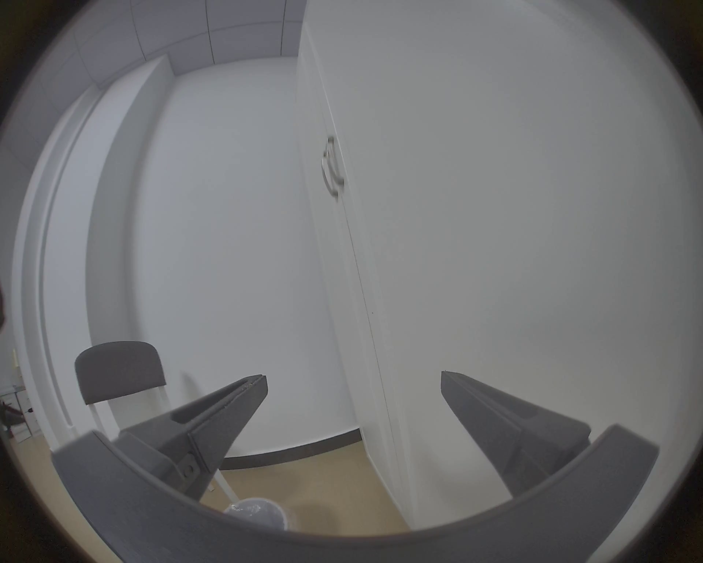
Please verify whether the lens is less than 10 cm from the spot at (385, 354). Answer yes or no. No.
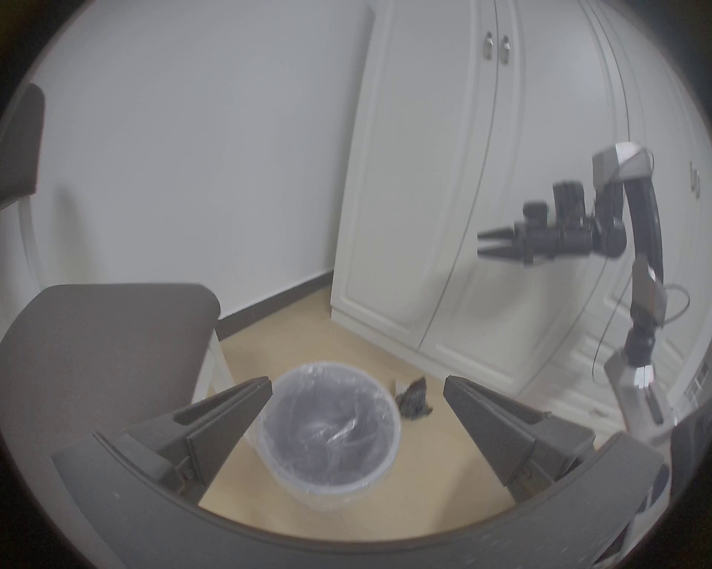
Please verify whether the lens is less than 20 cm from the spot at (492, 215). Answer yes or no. No.
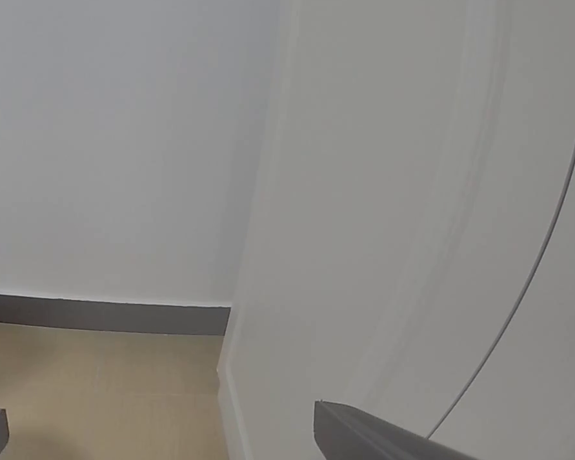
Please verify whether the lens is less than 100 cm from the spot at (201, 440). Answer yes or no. Yes.
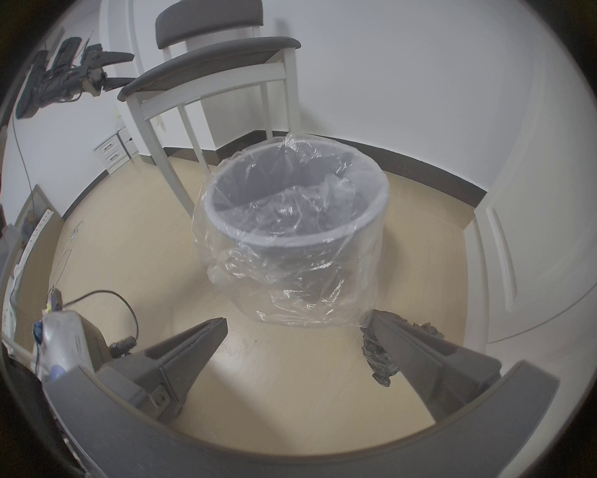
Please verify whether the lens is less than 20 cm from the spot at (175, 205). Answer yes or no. No.
